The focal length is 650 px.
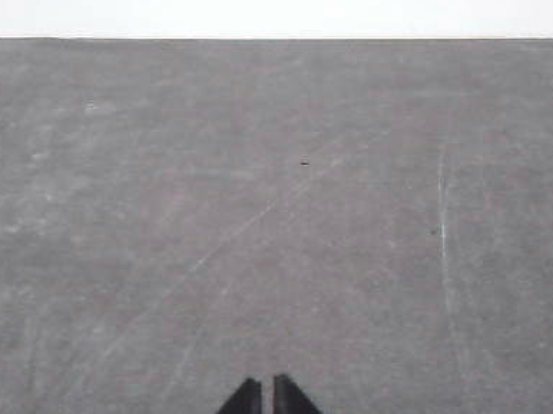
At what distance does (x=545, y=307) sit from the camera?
0.321m

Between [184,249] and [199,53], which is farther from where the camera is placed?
[199,53]

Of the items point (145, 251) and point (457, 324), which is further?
point (145, 251)

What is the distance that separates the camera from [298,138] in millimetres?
490

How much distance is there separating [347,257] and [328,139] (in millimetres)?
153

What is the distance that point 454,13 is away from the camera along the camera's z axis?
2.292 ft

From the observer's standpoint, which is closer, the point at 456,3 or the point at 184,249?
the point at 184,249

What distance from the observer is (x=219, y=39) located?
70.4 centimetres

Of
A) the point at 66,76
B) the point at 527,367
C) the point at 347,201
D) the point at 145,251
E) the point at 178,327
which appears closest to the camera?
the point at 527,367

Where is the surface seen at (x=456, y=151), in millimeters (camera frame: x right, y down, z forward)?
(129, -40, 472)

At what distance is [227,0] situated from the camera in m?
0.688

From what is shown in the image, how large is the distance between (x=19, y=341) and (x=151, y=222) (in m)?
0.114

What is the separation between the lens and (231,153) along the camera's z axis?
1.531 ft

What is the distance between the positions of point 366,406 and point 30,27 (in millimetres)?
593

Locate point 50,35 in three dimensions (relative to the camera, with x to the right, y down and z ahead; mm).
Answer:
(-241, -183, 703)

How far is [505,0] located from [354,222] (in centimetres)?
42.3

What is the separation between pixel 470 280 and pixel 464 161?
142mm

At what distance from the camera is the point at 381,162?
1.501 ft

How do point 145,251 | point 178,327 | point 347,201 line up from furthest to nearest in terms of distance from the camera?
1. point 347,201
2. point 145,251
3. point 178,327

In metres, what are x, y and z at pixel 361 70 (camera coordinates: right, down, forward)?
(0.080, -0.128, 0.621)

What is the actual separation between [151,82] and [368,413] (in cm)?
41.0

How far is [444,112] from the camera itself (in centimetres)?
53.4

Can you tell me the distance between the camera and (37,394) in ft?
0.877
